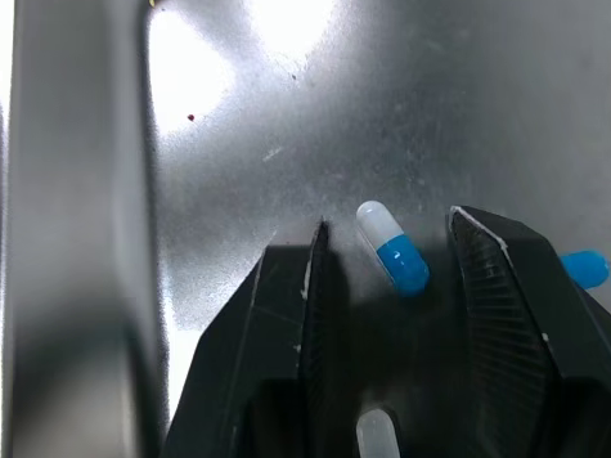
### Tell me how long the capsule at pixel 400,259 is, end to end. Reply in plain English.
Around 0.022 m, longest side.

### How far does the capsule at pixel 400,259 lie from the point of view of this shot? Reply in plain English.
Roughly 0.101 m.

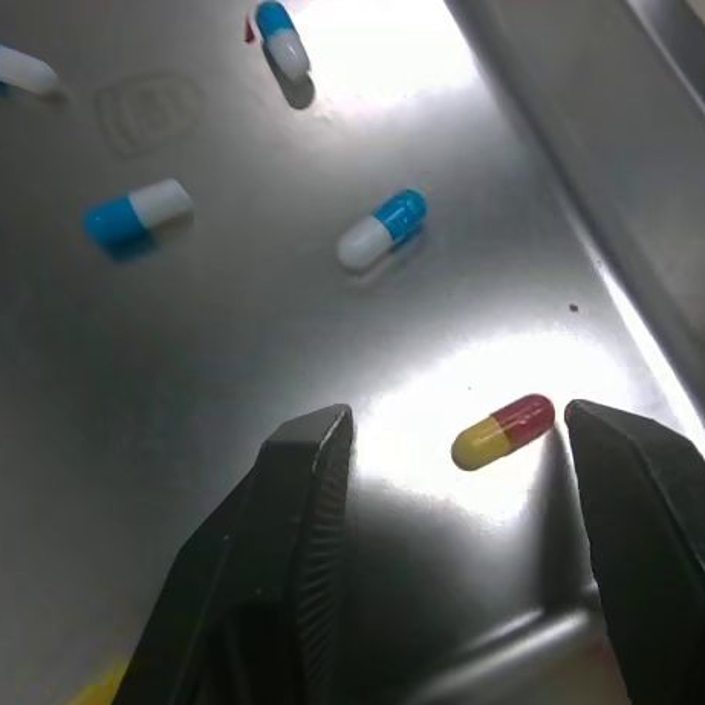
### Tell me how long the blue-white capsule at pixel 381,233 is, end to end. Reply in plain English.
Around 0.020 m, longest side.

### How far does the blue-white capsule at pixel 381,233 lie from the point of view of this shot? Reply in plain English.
Roughly 0.113 m.

